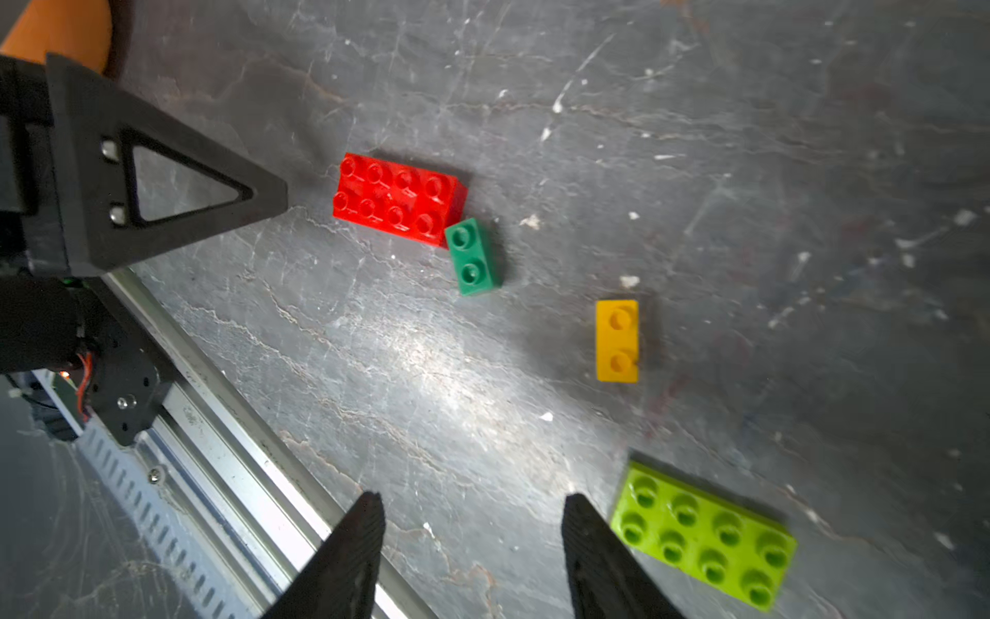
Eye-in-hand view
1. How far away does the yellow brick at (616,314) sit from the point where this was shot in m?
0.14m
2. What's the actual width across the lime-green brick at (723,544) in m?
0.03m
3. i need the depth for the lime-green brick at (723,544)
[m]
0.14m
